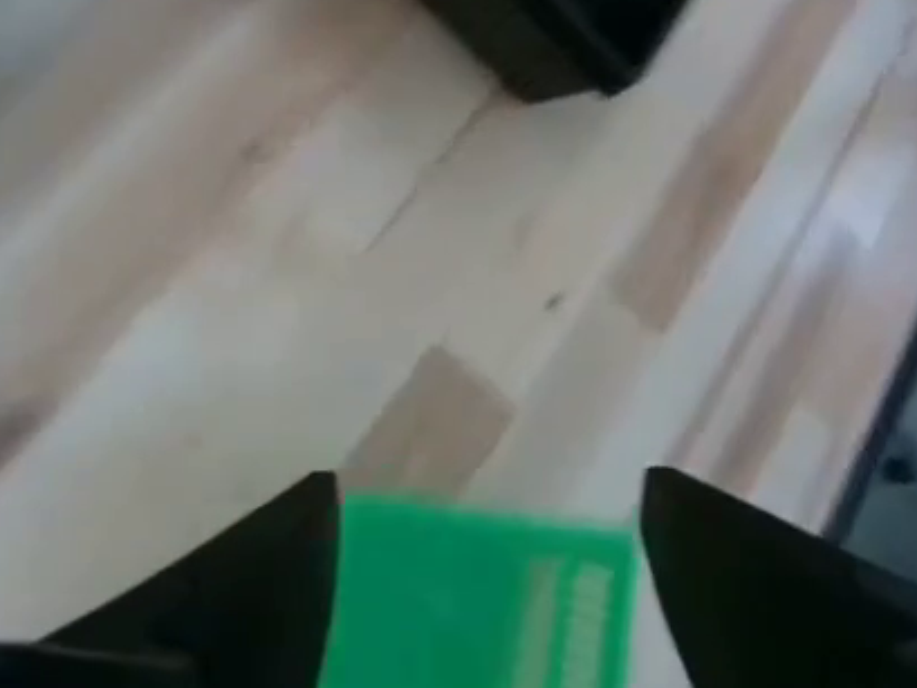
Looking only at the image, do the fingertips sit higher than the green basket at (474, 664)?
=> Yes.
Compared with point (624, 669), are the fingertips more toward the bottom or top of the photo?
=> Top.
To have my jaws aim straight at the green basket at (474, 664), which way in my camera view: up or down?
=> Down.
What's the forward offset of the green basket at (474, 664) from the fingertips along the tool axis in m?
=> 0.135 m.
